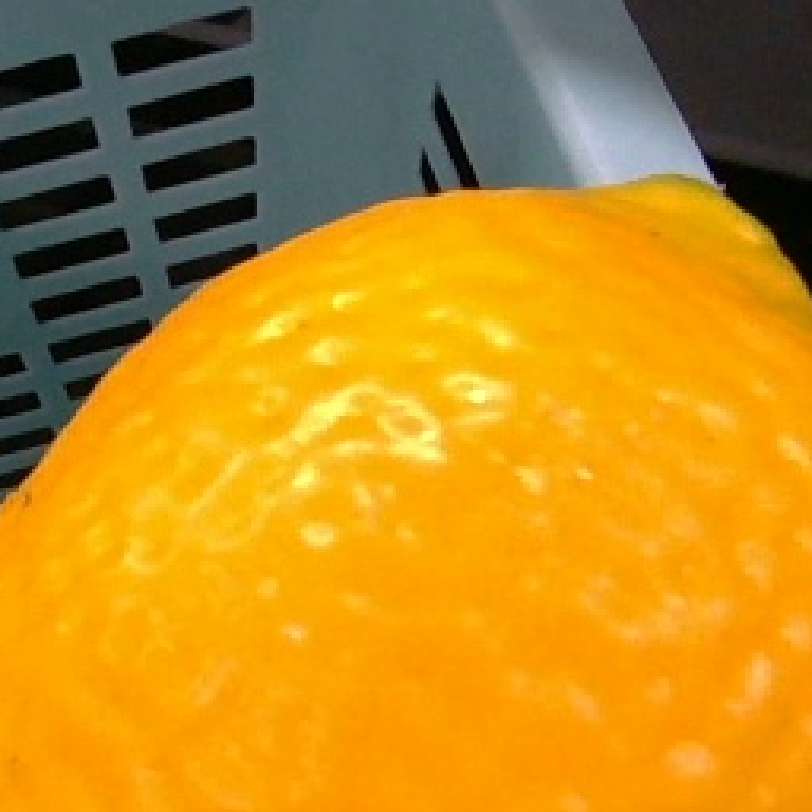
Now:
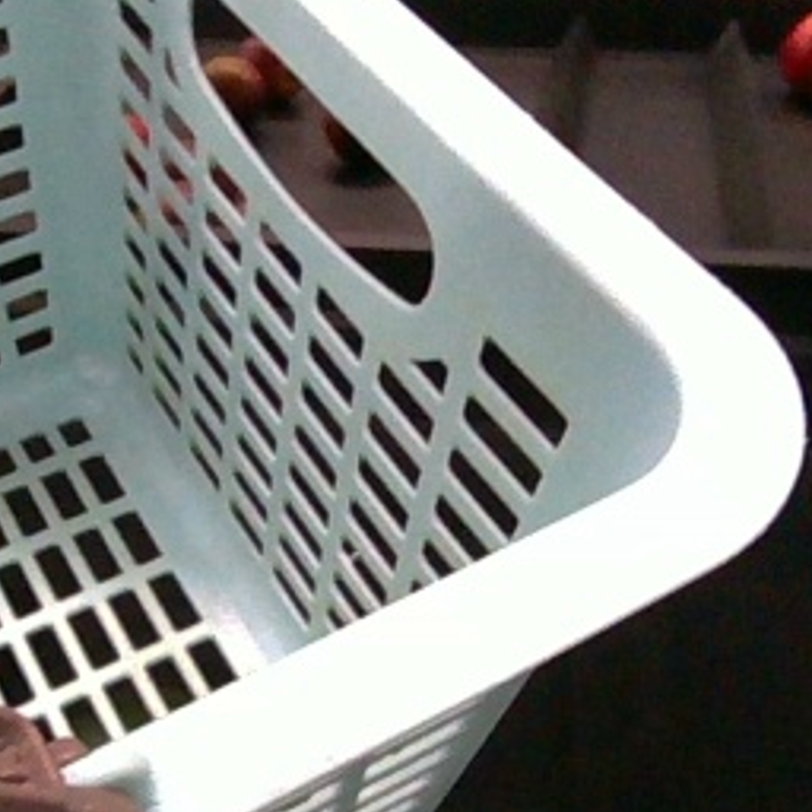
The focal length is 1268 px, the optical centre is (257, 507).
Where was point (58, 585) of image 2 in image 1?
hidden
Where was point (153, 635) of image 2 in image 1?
out of view
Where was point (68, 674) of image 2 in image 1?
out of view
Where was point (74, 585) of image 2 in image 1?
hidden
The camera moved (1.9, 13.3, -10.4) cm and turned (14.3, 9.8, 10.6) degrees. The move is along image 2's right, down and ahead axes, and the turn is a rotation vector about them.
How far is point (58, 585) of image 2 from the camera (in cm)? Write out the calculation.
In image 1: hidden, so can't triangulate
Estimated depth ≈ 41.2 cm
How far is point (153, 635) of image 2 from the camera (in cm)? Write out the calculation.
In image 1: out of view, so can't triangulate
Estimated depth ≈ 39.5 cm
